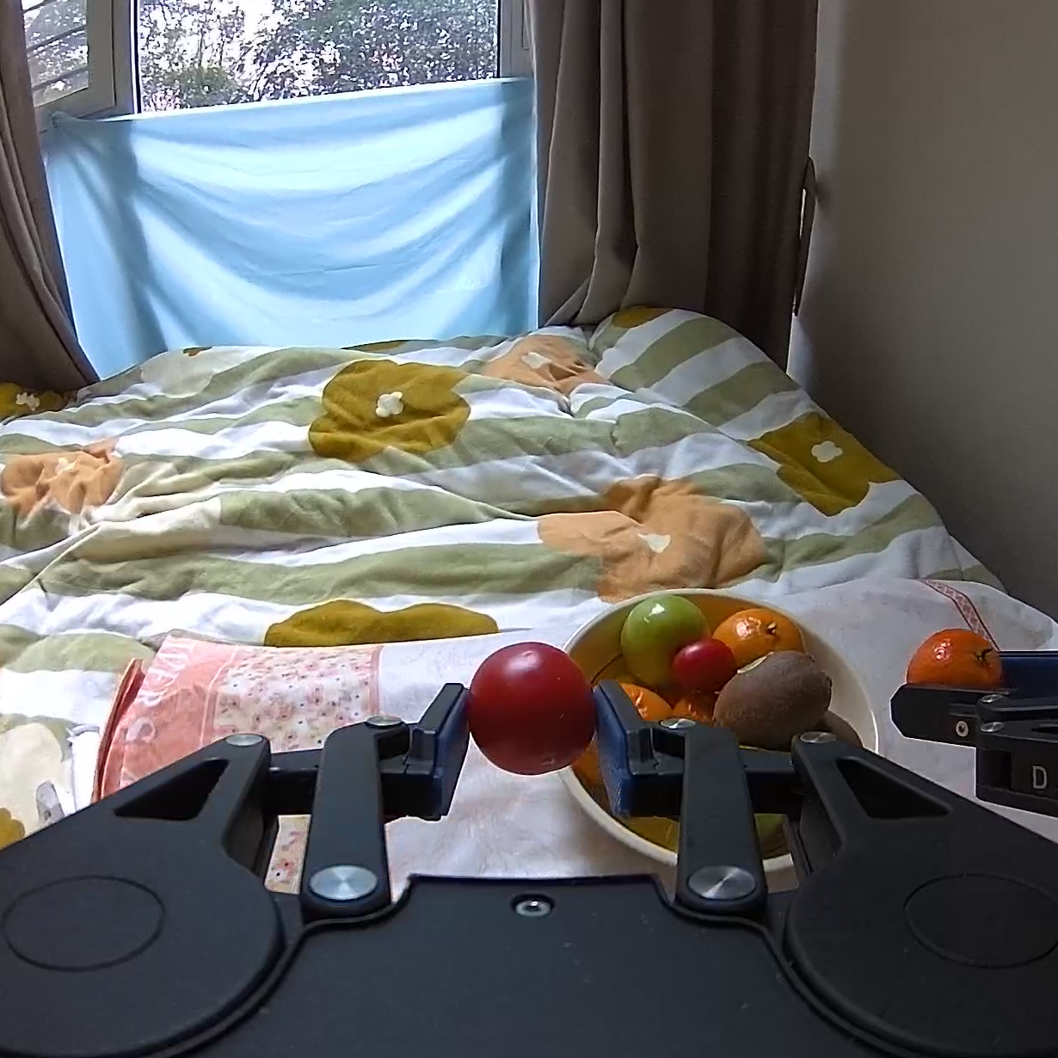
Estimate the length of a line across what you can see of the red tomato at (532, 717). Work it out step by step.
Actual size ~ 3.0 cm
Edges: (518, 644), (543, 773)
Size in the image = sqrt((543 - 518)**2 + (773 - 644)**2) = 131 px
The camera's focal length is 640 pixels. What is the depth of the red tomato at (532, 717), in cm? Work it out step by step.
Distance from the camera = focal length * actual size / size in the image = 640 * 3.0 / 131 = 14.7 cm
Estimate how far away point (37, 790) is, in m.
0.47
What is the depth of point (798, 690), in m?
0.29
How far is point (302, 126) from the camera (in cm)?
111.7
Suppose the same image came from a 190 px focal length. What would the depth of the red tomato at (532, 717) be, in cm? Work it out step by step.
Distance from the camera = focal length * actual size / size in the image = 190 * 3.0 / 131 = 4.4 cm
